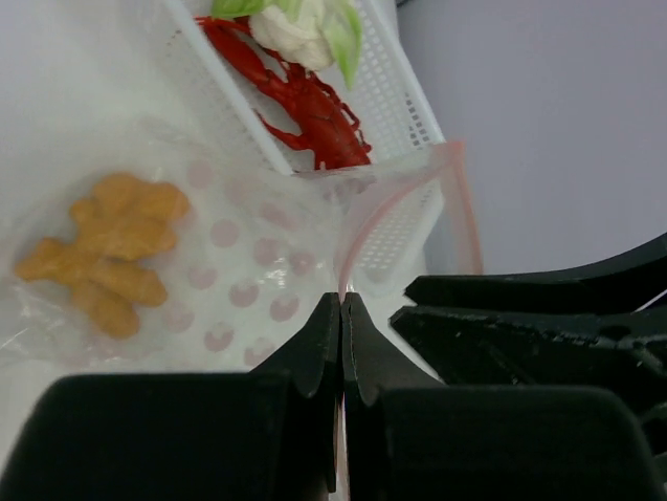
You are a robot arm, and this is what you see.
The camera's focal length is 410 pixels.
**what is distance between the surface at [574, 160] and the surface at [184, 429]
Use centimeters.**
Somewhere around 62.9 cm.

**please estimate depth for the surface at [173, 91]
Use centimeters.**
Roughly 38.2 cm.

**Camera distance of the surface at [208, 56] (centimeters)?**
The depth is 29.5 cm.

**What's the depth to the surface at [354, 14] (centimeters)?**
Its depth is about 38.4 cm.

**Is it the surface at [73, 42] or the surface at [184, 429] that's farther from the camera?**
The surface at [73, 42] is the farther one.

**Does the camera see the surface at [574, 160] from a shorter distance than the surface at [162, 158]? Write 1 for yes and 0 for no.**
0

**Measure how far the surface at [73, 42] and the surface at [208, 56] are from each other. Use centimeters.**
Approximately 12.6 cm.

